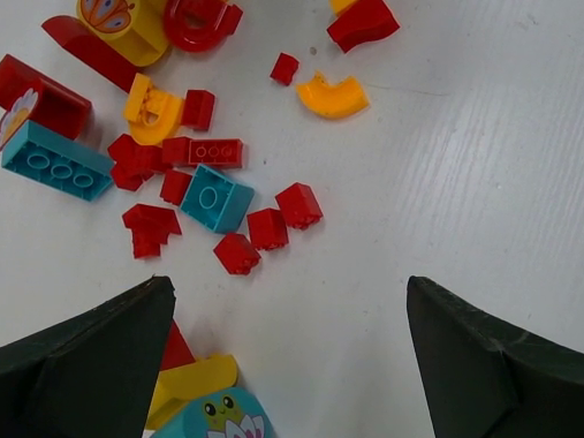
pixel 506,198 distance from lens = 20.4 centimetres
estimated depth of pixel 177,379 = 22.3 centimetres
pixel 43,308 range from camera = 36.5 centimetres
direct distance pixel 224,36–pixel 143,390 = 23.8 centimetres
